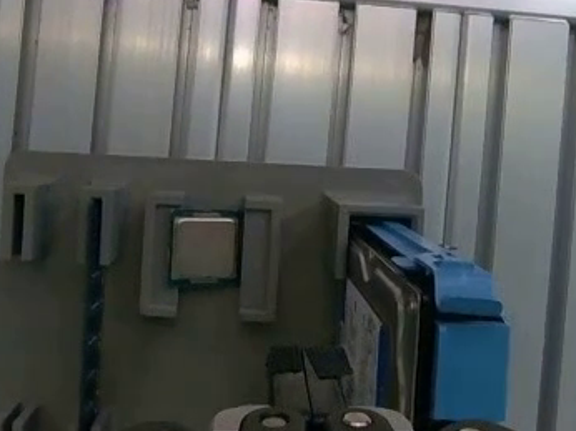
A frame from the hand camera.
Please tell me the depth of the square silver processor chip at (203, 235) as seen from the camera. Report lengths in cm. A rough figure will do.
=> 32 centimeters
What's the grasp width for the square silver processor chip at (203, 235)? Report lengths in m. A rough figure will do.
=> 0.03 meters
